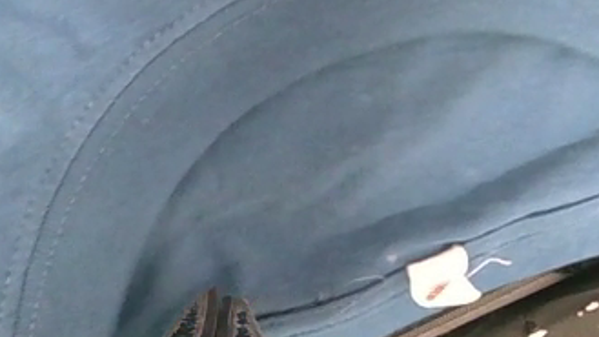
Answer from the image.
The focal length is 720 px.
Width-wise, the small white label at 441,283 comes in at 0.013m.
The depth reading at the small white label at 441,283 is 0.158m.
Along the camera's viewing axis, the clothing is 0.115m out.
